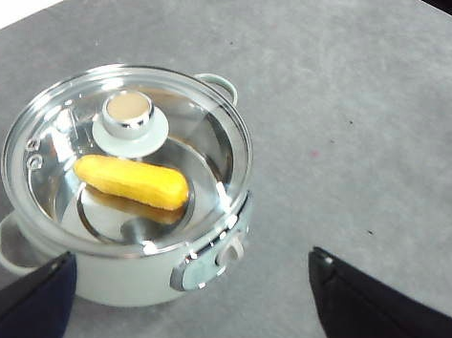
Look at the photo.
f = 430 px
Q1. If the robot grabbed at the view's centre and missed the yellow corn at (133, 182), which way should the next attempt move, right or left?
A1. left

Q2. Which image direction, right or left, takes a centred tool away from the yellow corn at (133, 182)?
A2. right

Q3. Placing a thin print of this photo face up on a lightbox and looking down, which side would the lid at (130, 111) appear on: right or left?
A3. left

